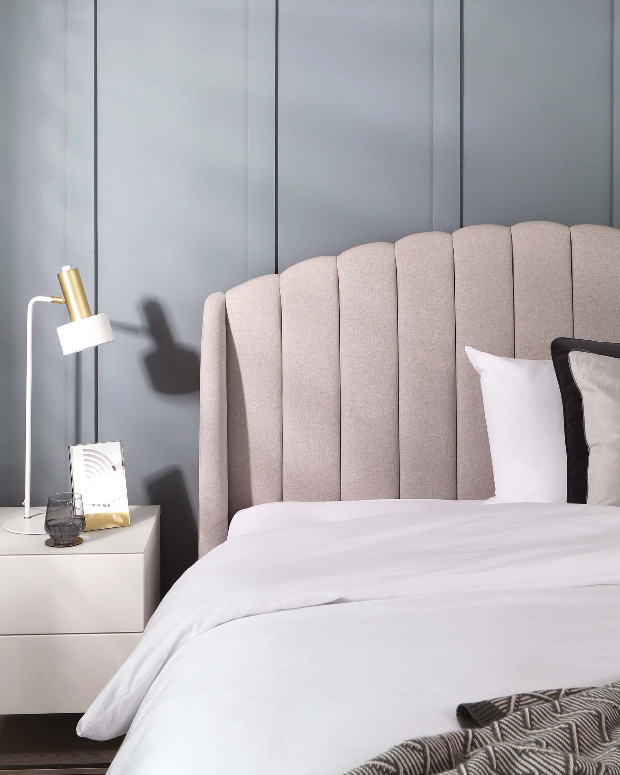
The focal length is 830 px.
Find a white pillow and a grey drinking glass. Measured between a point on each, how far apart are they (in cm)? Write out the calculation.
White pillow: pixel (522, 428), depth: about 160.3 cm
Grey drinking glass: pixel (64, 519), depth: about 160.0 cm
Offset across the image: about 90.3 cm
Depth offset = 160.3 - 160.0 = 0.3 cm
Straight-line distance = sqrt(offset across the image^2 + depth offset^2) = sqrt(90.3^2 + 0.3^2) = 90.3 cm
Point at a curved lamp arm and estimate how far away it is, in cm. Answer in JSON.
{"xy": [30, 391], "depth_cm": 172.8}
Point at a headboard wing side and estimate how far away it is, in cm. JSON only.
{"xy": [212, 428], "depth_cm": 172.7}
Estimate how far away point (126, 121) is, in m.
1.880
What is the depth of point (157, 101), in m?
1.881
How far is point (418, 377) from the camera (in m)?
1.783
